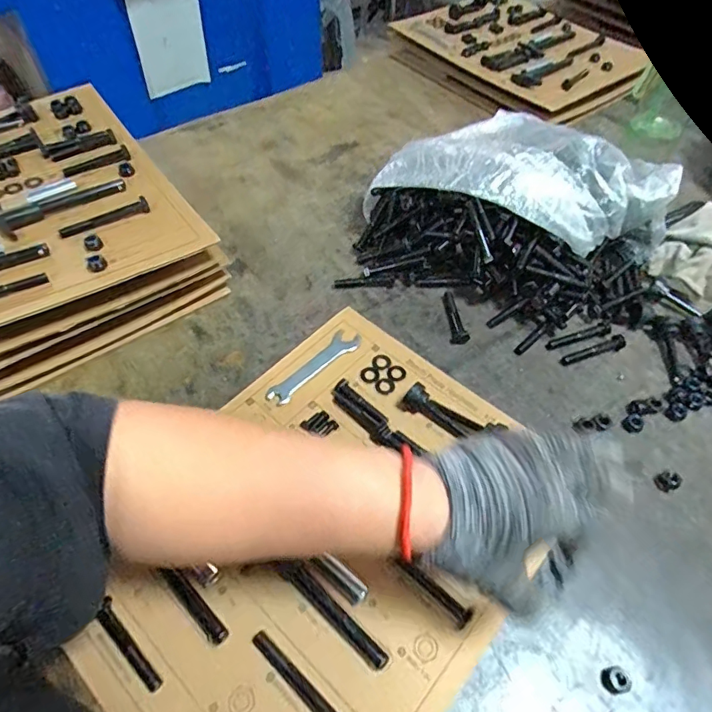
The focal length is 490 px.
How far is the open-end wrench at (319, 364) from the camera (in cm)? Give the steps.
Edge pixels: (274, 403), (358, 334)
Physical size parallel to the image plane: about 11.0 cm
Size in pixels = sqrt((358 - 274)^2 + (403 - 334)^2) = 109 px
Depth = focal length * physical size / size in pixels = 490 * 11.0 / 109 = 49.4 cm
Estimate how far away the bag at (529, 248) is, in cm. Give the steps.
Edge pixels: (370, 184), (651, 283)
Physical size parallel to the image plane: about 34.2 cm
Size in pixels = sqrt((651 - 370)^2 + (283 - 184)^2) = 298 px
Depth = focal length * physical size / size in pixels = 490 * 34.2 / 298 = 56.2 cm
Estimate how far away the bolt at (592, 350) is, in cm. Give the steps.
Edge pixels: (561, 365), (625, 339)
Physical size parallel to the image plane: about 7.2 cm
Size in pixels = sqrt((625 - 561)^2 + (365 - 339)^2) = 69 px
Depth = focal length * physical size / size in pixels = 490 * 7.2 / 69 = 51.1 cm
